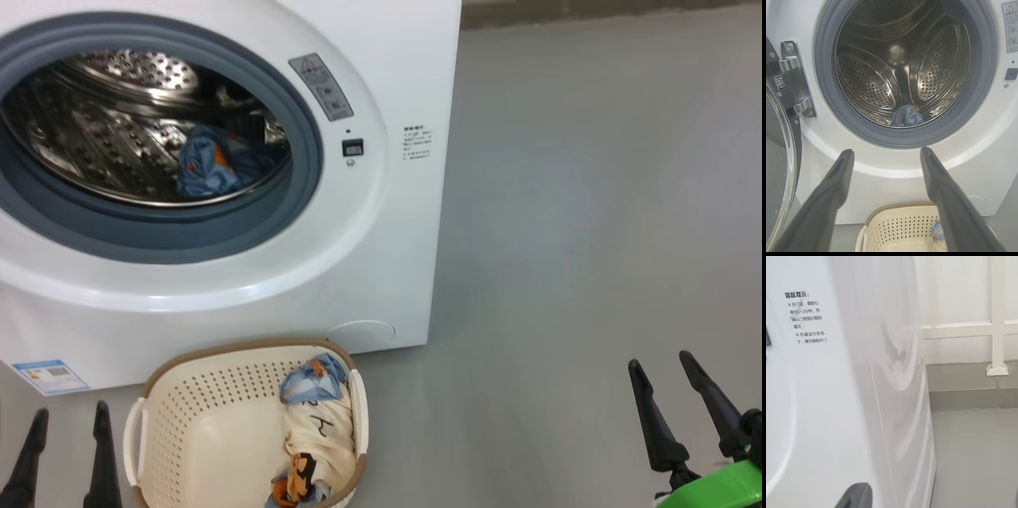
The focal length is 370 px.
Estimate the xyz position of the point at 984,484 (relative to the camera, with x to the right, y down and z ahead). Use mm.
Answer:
(208, 232, 802)

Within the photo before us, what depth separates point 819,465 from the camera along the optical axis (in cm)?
41.8

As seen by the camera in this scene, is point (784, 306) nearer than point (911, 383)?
Yes

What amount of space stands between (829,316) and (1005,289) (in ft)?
3.02

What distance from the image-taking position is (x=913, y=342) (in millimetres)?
644

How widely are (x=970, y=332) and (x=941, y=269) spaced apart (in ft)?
0.67

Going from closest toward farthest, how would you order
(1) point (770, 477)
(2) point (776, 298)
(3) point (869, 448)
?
(2) point (776, 298)
(3) point (869, 448)
(1) point (770, 477)

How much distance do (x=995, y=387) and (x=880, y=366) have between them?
2.467ft

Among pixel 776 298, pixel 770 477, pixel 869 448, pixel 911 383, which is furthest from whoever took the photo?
pixel 911 383

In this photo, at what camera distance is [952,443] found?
0.97 m

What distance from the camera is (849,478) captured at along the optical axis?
0.42 metres

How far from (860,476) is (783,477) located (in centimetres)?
9.3

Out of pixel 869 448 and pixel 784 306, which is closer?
pixel 784 306

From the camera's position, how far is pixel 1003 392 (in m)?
1.11

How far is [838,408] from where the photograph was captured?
38.1 centimetres

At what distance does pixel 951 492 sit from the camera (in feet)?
2.59

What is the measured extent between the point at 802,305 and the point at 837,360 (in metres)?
0.06

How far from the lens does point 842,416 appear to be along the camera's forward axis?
0.38 meters

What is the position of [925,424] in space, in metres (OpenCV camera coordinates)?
(0.066, 0.084, 0.729)

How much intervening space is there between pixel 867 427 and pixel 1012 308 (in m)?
0.91

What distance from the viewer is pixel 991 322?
1137 mm

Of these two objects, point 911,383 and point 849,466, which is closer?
point 849,466

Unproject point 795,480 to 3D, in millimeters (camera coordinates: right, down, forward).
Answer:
(-112, 116, 433)
